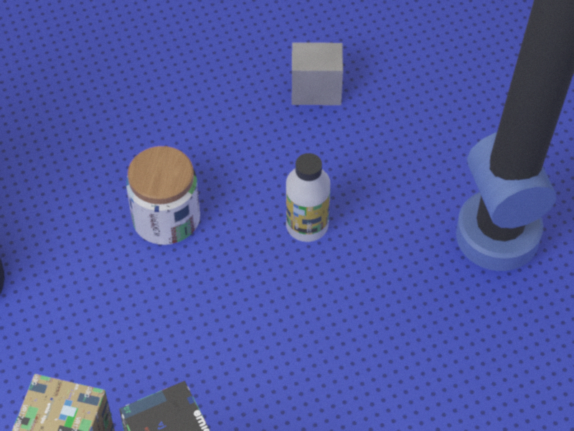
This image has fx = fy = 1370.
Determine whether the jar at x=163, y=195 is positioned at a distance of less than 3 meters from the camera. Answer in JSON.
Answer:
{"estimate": true}
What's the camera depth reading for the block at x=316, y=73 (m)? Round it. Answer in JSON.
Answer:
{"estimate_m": 1.7}
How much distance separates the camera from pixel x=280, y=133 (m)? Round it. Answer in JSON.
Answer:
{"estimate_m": 1.7}
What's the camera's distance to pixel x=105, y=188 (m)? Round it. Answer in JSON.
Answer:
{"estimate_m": 1.7}
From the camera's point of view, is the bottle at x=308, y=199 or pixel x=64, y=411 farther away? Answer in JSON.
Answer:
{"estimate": "bottle at x=308, y=199"}
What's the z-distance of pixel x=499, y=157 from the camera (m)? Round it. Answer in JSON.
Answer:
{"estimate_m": 1.5}
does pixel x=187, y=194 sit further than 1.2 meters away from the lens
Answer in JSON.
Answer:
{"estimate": true}
